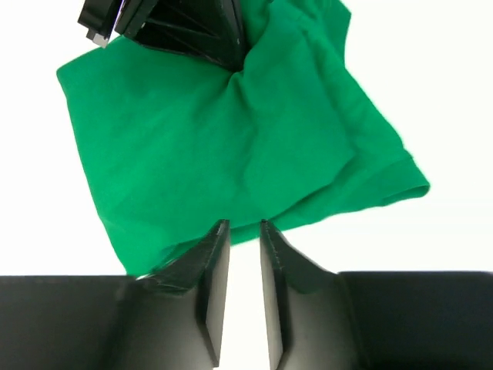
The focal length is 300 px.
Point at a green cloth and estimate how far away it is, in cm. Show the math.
Position in the image: (216, 154)
Edge pixels: (83, 167), (362, 90)
Size in the image = √((362 - 83)² + (167 - 90)²) = 289 px
True size ≈ 20.6 cm
Depth = focal length · true size / size in the image = 300 · 20.6 / 289 = 21.4 cm
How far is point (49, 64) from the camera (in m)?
0.264
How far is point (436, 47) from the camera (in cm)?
22.2
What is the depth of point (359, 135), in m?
0.208
